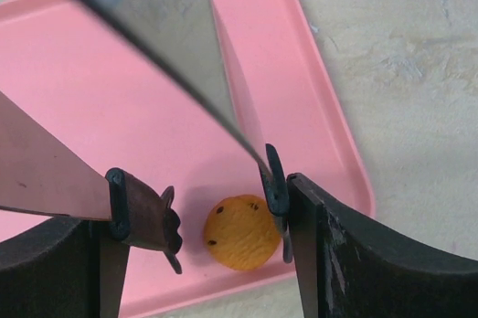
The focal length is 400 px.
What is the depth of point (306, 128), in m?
0.241
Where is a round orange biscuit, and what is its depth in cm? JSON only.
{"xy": [240, 238], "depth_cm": 22.2}
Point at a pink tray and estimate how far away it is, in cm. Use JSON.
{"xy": [34, 41], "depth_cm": 27.1}
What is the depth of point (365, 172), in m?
0.227
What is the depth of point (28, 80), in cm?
26.3
